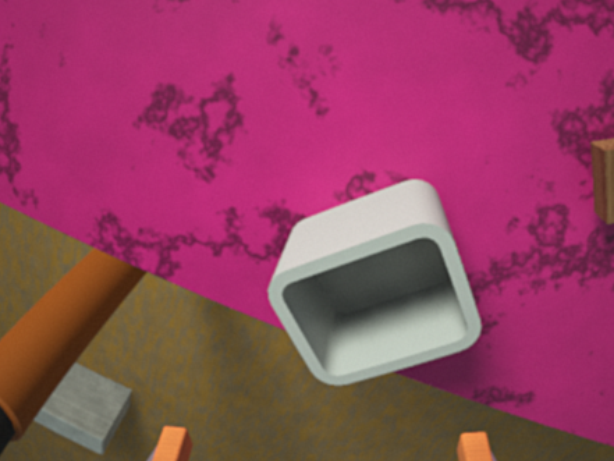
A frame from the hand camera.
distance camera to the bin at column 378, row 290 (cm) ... 29.5
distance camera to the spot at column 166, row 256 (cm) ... 31.1
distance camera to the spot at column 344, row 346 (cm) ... 27.2
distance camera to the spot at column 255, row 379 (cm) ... 127.7
